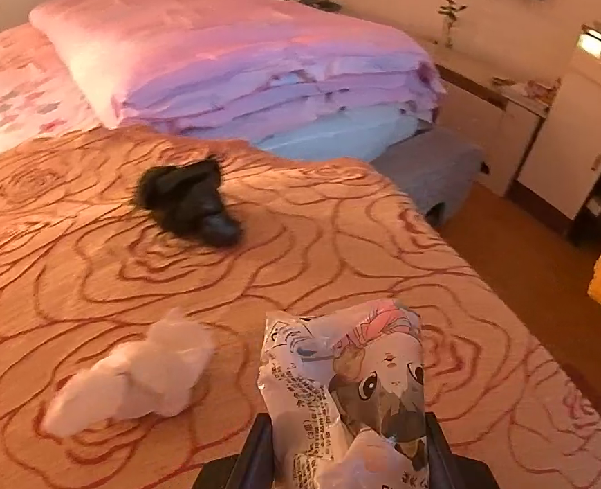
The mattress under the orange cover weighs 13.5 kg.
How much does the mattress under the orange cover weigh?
The mattress weighs 13.5 kg.

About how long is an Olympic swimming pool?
50 metres

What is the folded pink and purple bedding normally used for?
It is normally used to keep someone warm and comfortable while they sleep.

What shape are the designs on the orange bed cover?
They are swirling, rounded flower shapes made of curved lines.

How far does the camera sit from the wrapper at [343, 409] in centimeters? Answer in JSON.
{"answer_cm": 10.7}

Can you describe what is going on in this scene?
A gripper is holding a crumpled printed plastic bag over a bed with a patterned orange cover. A crumpled white bag and a black bundle lie on the bed, with folded pink and purple bedding behind them. White furniture and a brown floor can be seen to the right.

